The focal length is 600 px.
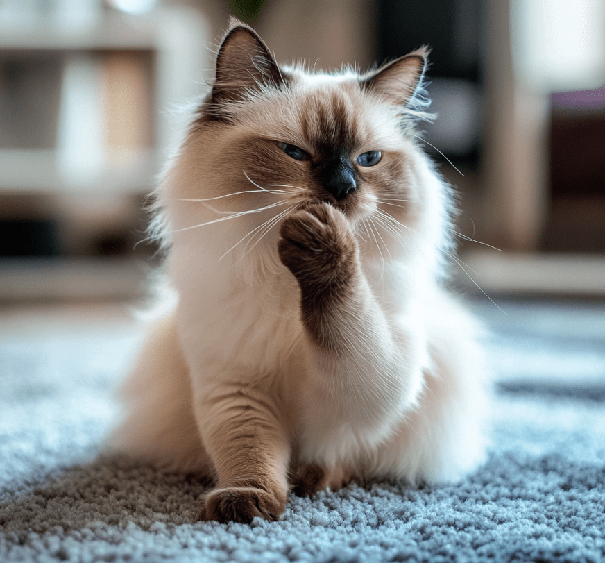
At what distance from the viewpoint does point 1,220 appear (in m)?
4.12

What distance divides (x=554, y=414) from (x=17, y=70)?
4021 mm

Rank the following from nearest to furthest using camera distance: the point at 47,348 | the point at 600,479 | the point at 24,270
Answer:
the point at 600,479
the point at 47,348
the point at 24,270

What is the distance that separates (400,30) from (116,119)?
2159 mm

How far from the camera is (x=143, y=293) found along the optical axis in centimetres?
380

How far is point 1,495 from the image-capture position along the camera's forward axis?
3.18ft

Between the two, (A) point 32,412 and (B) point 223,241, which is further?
(A) point 32,412

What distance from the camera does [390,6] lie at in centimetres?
446

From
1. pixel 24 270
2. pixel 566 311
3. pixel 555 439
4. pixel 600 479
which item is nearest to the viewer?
pixel 600 479

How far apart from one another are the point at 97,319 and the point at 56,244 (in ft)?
4.13

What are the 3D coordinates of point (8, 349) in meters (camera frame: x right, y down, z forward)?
(-1.14, 0.26, 2.36)

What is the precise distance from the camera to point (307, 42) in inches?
180

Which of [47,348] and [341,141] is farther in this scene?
[47,348]

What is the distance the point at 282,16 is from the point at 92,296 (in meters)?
2.48

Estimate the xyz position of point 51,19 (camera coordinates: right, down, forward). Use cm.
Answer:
(-169, -176, 407)

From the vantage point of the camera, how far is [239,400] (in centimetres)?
97

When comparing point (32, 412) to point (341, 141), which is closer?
point (341, 141)

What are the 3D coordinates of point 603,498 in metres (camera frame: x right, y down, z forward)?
(0.49, 0.35, 0.99)

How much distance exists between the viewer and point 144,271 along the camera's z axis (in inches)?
163

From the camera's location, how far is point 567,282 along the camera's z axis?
3.66 meters

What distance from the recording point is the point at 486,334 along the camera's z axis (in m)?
1.31

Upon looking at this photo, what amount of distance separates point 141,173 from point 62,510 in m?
3.51

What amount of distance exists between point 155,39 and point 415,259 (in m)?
3.60
